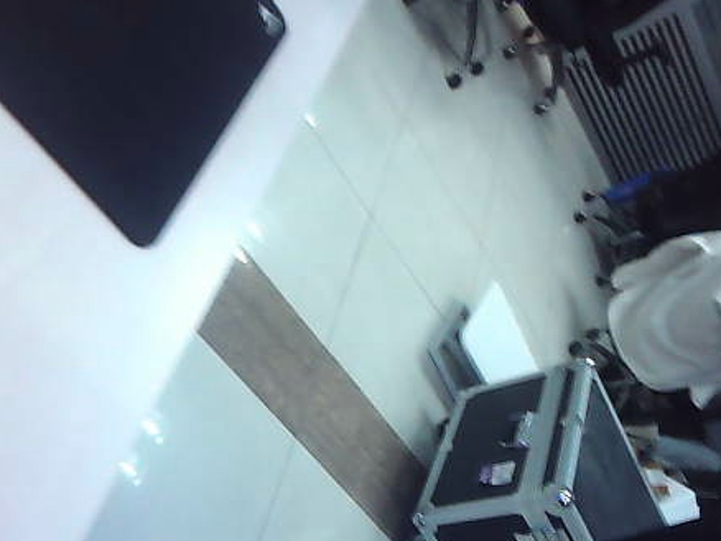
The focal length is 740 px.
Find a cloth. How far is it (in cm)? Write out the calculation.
Pixel: (700, 314)
Edge pixels: (702, 234), (713, 393)
Size in the image = √((713 − 702)² + (393 − 234)²) = 159 px
Physical size ≈ 75.8 cm
Depth = focal length × physical size ÷ size in the image = 740 × 75.8 ÷ 159 = 352.8 cm
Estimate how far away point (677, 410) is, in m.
3.899
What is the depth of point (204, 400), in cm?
163.8
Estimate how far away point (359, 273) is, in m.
2.351
